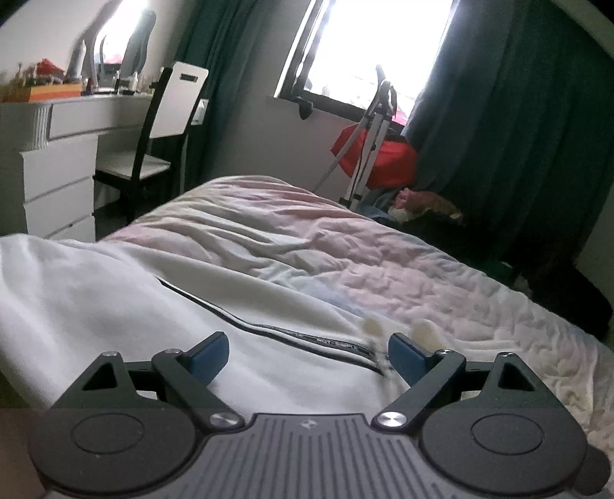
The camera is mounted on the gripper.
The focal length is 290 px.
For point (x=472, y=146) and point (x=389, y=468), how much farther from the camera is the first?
Point (x=472, y=146) is farther from the camera than point (x=389, y=468) by 1305 millimeters.
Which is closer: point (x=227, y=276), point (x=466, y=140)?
Weighing point (x=227, y=276) against point (x=466, y=140) for camera distance, the nearer is point (x=227, y=276).
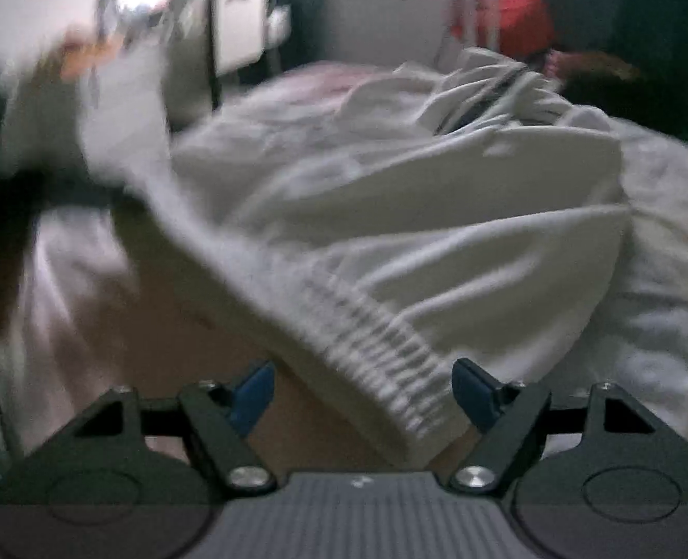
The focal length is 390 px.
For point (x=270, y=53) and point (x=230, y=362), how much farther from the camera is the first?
Point (x=270, y=53) is farther from the camera than point (x=230, y=362) by 1278 millimeters.
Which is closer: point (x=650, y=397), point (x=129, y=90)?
Weighing point (x=650, y=397) against point (x=129, y=90) for camera distance, the nearer is point (x=650, y=397).
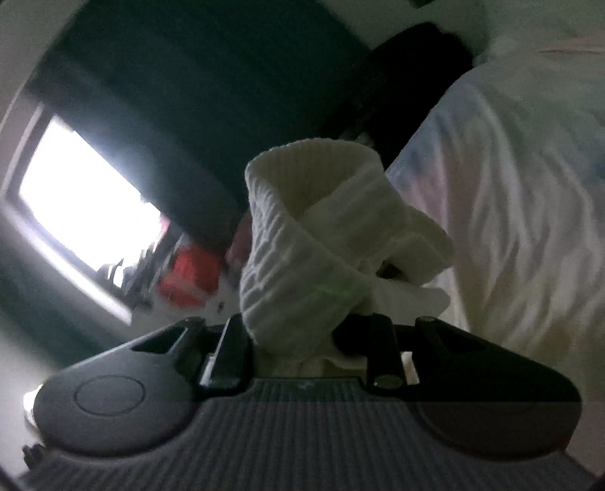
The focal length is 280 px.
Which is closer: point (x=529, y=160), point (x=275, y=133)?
Weighing point (x=529, y=160) against point (x=275, y=133) for camera distance, the nearer is point (x=529, y=160).
